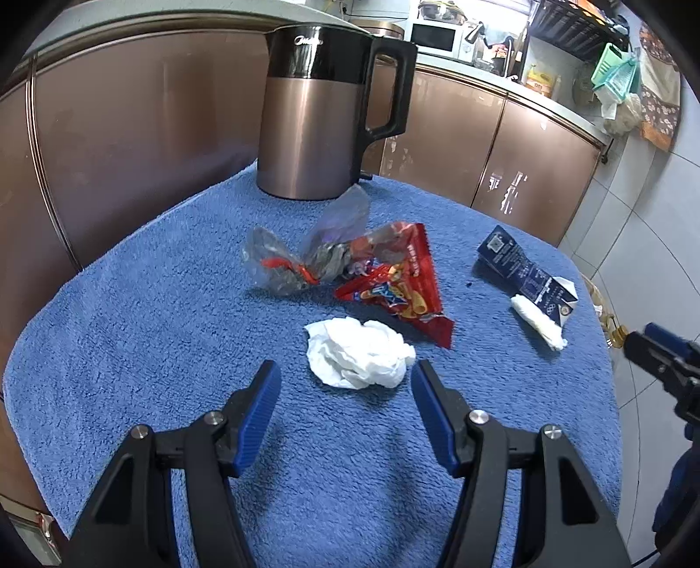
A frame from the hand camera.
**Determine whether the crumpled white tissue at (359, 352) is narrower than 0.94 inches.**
no

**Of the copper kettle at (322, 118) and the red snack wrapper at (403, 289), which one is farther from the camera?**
the copper kettle

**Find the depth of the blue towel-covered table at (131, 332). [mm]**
around 162 millimetres

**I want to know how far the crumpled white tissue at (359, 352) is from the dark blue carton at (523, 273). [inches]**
around 8.0 inches

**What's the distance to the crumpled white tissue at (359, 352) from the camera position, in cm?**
around 15.6 centimetres

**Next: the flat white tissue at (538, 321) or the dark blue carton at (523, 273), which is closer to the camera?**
the flat white tissue

